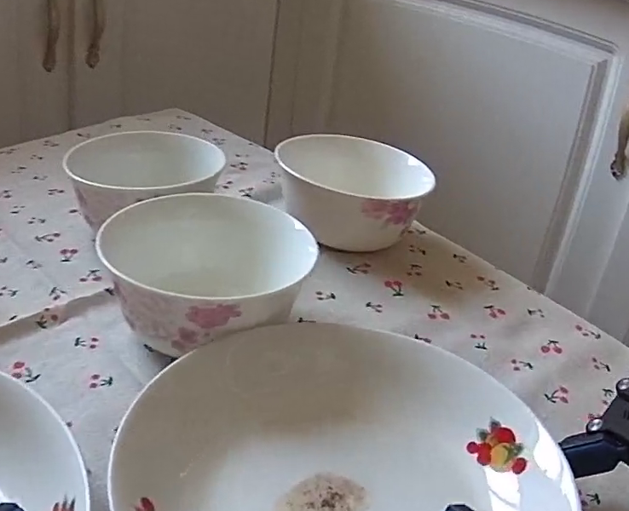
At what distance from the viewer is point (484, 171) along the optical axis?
0.871m

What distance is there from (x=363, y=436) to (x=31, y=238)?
27.4cm

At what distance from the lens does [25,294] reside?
13.90 inches

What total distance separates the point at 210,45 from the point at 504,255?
1.814 feet

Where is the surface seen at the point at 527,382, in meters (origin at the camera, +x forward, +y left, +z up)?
(0.339, -0.121, -0.067)

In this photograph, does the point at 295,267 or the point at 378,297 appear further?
the point at 378,297

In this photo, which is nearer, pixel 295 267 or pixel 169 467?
pixel 169 467

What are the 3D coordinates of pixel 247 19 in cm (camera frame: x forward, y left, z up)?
(100.8, 10.1, 39.7)

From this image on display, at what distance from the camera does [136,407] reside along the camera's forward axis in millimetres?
238

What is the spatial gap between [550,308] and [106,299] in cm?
28.9

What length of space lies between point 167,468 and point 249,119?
941 mm

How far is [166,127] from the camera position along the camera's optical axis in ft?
2.085

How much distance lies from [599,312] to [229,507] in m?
0.683

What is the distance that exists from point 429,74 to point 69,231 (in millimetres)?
622

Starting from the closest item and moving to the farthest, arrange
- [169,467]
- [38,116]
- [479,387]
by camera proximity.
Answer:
[169,467], [479,387], [38,116]

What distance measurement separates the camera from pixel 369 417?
28.7 centimetres

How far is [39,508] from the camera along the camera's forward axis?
0.211 metres

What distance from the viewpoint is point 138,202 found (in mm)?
345

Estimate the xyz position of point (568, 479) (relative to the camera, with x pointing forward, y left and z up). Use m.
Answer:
(0.232, -0.106, -0.086)

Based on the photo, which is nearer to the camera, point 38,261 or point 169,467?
point 169,467

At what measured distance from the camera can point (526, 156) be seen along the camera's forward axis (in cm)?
81.8

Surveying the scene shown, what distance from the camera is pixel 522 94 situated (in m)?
0.796

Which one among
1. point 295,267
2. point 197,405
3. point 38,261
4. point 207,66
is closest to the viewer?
point 197,405
